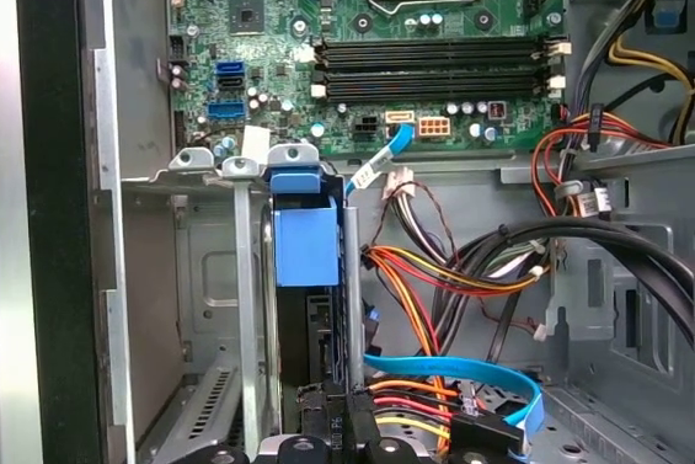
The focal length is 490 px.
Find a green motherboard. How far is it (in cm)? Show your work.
Pixel: (330, 33)
Edge pixels: (170, 40), (559, 40)
Apparent size = 559 - 170 = 389 px
Actual size ≈ 23.7 cm
Depth = focal length · actual size / apparent size = 490 · 23.7 / 389 = 29.9 cm
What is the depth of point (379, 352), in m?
0.319
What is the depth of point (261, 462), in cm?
11.6
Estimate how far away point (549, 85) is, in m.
0.286
